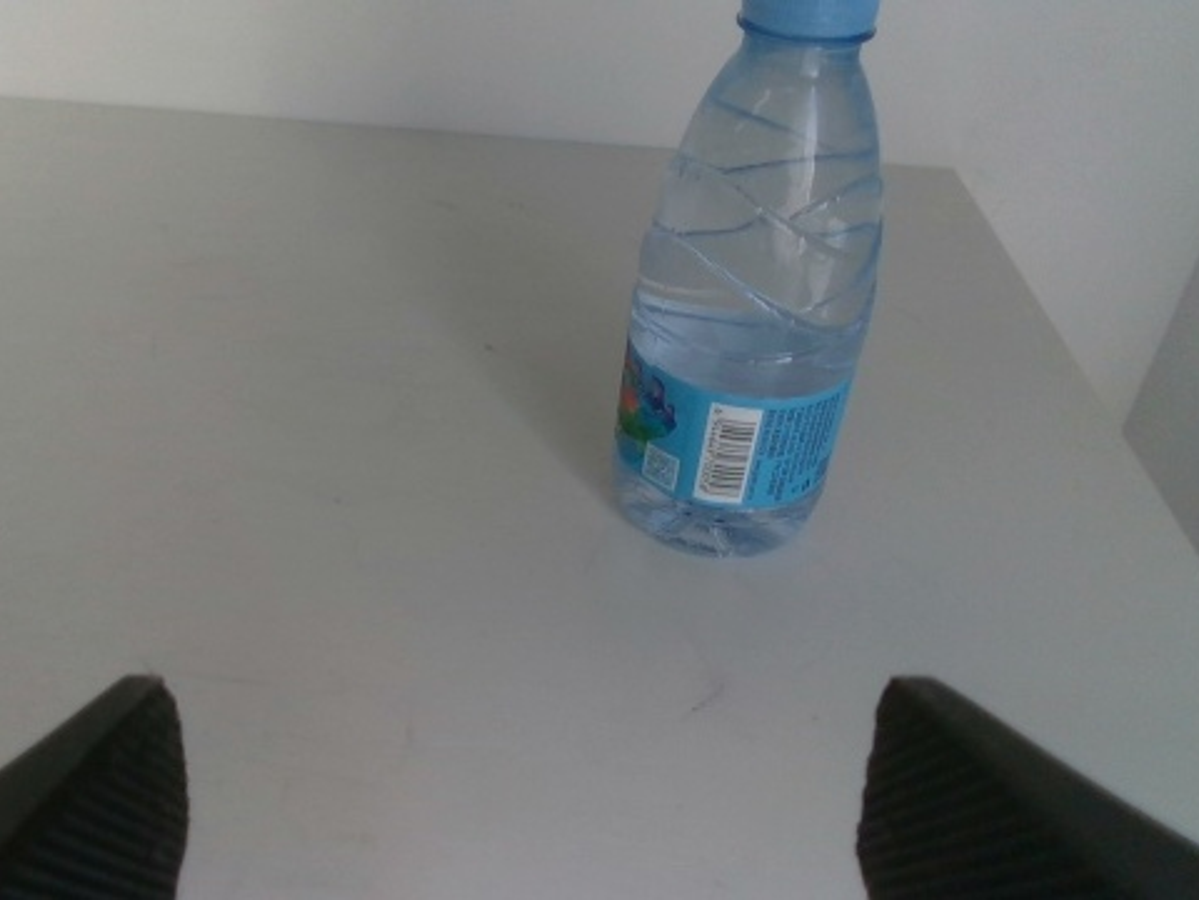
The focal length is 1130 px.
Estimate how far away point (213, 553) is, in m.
0.34
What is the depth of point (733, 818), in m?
0.27
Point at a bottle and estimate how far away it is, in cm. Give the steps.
Position in the image: (763, 238)
Edge pixels: (640, 252), (872, 291)
Apparent size = √((872 - 640)² + (291 - 252)²) = 235 px
Physical size ≈ 6.0 cm
Depth = focal length · physical size / apparent size = 1130 · 6.0 / 235 = 28.9 cm
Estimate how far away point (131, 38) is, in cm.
60.7
